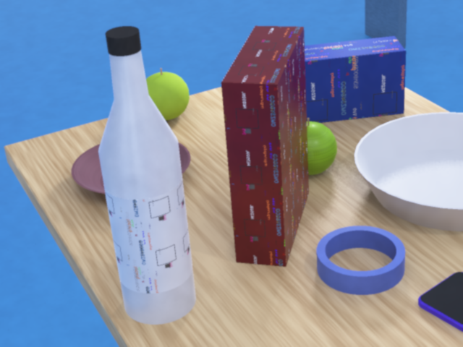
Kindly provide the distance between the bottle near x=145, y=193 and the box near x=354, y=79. The distance is about 50.9 centimetres.
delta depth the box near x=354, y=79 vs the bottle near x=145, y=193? 41.4 centimetres more distance.
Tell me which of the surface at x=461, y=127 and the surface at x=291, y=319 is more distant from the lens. The surface at x=461, y=127 is farther.
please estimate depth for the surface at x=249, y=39 I'd estimate 94.6 centimetres.
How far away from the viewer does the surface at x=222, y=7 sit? It's roughly 404.1 centimetres from the lens.
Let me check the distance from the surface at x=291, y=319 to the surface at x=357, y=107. Roughly 45.6 centimetres.
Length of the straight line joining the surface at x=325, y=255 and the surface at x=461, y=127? Close to 33.3 centimetres.
